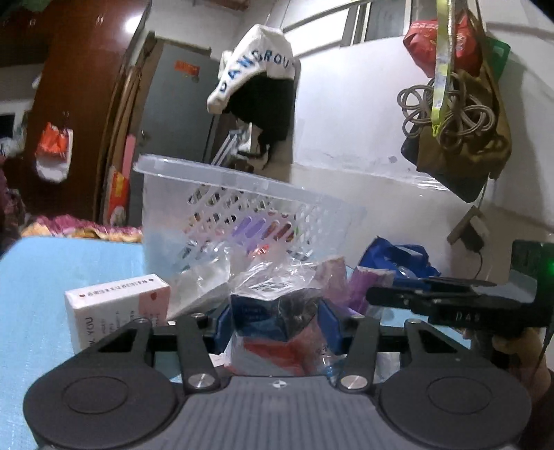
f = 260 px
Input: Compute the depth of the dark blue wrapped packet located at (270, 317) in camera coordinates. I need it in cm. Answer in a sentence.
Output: The camera is separated from the dark blue wrapped packet located at (270, 317) by 13.0 cm.
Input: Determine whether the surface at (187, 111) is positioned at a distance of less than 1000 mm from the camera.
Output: nope
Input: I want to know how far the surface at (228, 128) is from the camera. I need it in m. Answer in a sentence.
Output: The distance from the camera to the surface at (228, 128) is 2.265 m.
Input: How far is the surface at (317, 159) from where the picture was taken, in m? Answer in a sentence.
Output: Relative to the camera, the surface at (317, 159) sits at a depth of 1.165 m.
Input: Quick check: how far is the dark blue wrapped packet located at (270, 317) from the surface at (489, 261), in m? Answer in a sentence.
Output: The straight-line distance between the dark blue wrapped packet located at (270, 317) and the surface at (489, 261) is 0.725 m.
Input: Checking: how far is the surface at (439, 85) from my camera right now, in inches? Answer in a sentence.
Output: Relative to the camera, the surface at (439, 85) sits at a depth of 16.5 in.
